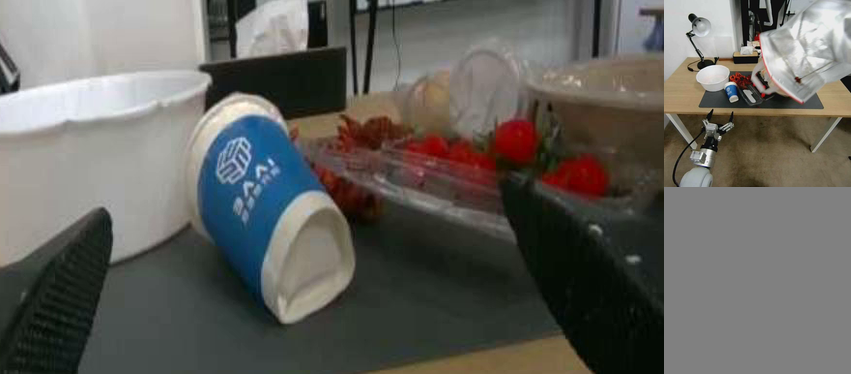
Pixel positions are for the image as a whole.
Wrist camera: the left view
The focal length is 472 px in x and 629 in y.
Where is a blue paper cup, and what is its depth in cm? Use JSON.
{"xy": [271, 214], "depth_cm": 26.3}
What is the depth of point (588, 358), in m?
0.092
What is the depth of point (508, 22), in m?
2.978
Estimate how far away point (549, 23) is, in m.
3.009
